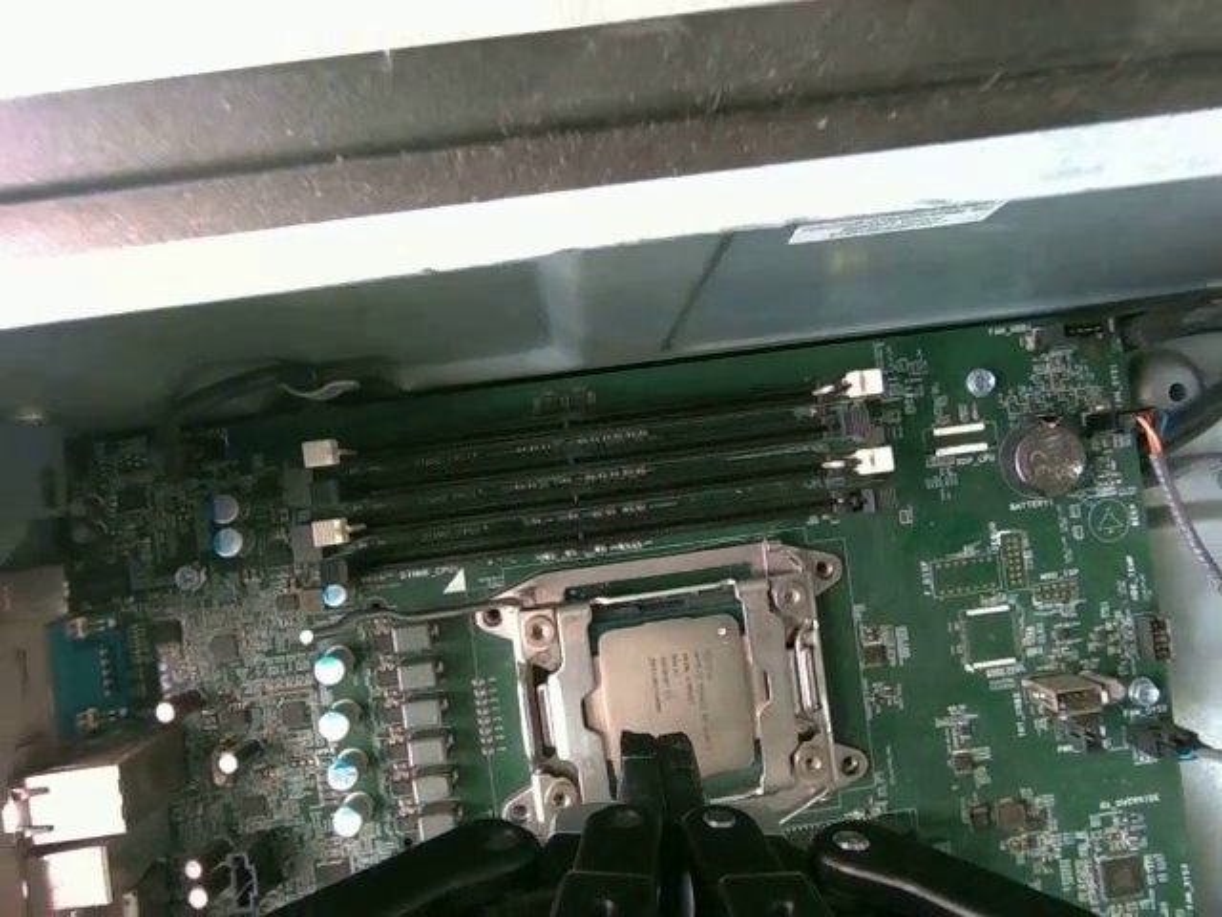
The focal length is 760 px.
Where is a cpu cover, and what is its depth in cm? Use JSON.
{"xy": [797, 616], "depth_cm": 20.8}
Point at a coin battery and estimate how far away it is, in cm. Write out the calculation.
Location: (1049, 457)
Endpoints: (1004, 470), (1084, 447)
Size in pixels = sqrt((1084 - 1004)^2 + (470 - 447)^2) = 83 px
Actual size: about 2.3 cm
Depth = focal length * actual size / size in pixels = 760 * 2.3 / 83 = 21.1 cm
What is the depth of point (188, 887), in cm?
19.9
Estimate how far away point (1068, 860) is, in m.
0.214
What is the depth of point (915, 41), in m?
0.063
